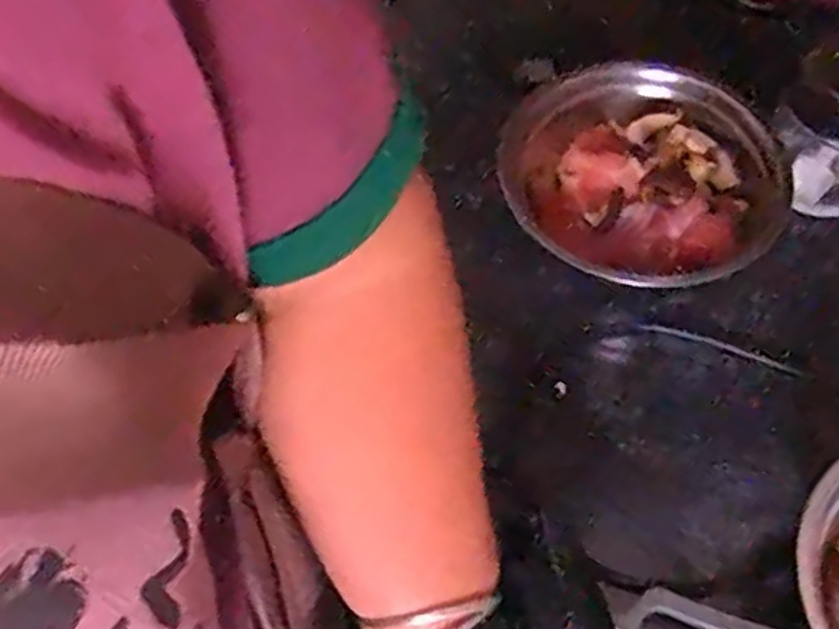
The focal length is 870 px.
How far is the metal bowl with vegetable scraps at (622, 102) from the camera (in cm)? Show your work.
Edges: (497, 177), (789, 177)
Physical size ≈ 17.3 cm
Size in the image = 789 - 497 = 292 px
Depth = focal length · physical size / size in the image = 870 · 17.3 / 292 = 51.5 cm
